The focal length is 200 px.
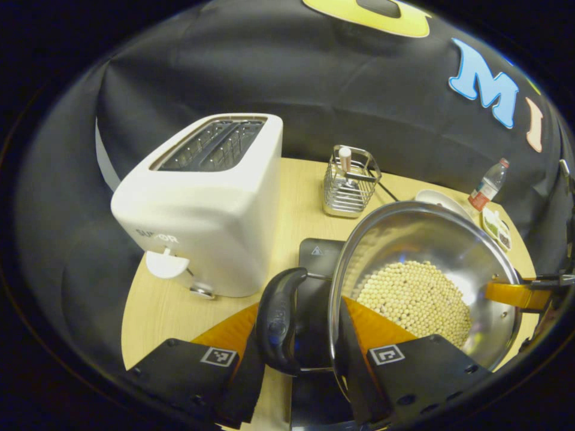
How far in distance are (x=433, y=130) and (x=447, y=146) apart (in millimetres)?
76

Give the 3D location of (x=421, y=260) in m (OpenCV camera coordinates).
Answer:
(0.178, 0.069, 0.202)

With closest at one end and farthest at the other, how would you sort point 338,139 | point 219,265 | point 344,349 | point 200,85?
point 344,349
point 219,265
point 200,85
point 338,139

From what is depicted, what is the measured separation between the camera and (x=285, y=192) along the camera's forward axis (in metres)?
0.357

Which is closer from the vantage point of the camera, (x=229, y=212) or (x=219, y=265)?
(x=229, y=212)

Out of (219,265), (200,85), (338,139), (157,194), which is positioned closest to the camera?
(157,194)

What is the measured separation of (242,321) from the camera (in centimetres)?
10.2

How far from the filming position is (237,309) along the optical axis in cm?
20.2

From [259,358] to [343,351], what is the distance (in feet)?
0.141

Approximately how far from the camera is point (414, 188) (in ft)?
1.354

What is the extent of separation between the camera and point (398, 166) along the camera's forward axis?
429 mm

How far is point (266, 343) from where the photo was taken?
81mm

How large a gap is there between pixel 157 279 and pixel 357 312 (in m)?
0.256

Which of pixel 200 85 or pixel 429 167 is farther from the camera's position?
pixel 429 167

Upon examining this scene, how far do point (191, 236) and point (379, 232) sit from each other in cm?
17.1

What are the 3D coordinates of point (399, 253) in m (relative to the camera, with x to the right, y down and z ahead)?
(0.137, 0.053, 0.202)

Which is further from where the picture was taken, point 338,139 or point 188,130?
point 338,139

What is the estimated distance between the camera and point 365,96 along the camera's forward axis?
299 mm

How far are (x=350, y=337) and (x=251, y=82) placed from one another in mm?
439

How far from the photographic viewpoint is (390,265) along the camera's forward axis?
0.656ft

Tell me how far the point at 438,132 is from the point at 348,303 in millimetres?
501

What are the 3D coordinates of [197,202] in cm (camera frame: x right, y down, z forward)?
(-4.9, -0.8, 9.6)

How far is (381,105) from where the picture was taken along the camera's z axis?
1.012 ft
